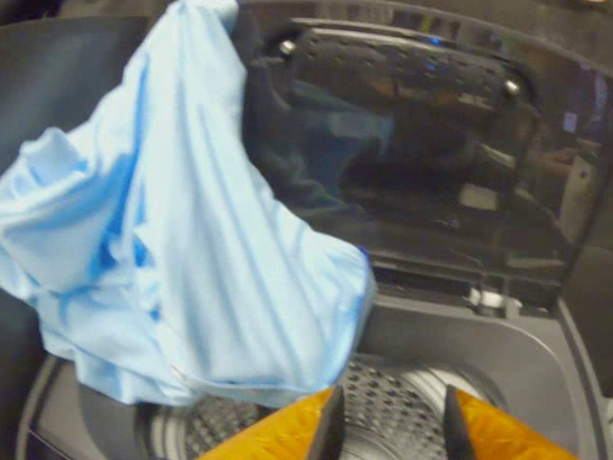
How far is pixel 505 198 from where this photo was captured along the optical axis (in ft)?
0.764

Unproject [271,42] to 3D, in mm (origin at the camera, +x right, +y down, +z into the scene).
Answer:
(-32, -139, 213)

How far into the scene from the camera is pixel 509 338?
221mm

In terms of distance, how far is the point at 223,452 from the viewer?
0.287 ft

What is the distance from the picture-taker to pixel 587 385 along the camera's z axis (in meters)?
0.170

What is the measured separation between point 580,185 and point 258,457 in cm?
27.0

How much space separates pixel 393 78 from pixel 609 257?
483 millimetres

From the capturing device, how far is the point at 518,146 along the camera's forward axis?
0.692ft

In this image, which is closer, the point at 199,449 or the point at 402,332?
the point at 199,449

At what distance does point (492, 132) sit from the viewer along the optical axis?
0.211 meters

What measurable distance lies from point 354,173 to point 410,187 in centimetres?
4.1

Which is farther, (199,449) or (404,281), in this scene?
(404,281)

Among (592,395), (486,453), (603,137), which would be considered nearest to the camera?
(486,453)

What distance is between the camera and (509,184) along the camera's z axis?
0.745ft

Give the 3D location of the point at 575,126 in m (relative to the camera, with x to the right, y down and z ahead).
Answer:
(0.175, -0.087, 0.190)

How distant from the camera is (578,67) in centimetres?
16.8

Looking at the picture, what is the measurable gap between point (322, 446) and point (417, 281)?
0.203 m

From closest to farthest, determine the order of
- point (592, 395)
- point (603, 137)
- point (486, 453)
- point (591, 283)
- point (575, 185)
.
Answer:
point (486, 453)
point (592, 395)
point (603, 137)
point (575, 185)
point (591, 283)

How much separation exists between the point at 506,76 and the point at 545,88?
1.16 inches

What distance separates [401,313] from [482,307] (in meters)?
0.066

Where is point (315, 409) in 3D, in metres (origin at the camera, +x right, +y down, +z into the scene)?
(-0.001, 0.074, 0.119)

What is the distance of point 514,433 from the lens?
0.086m
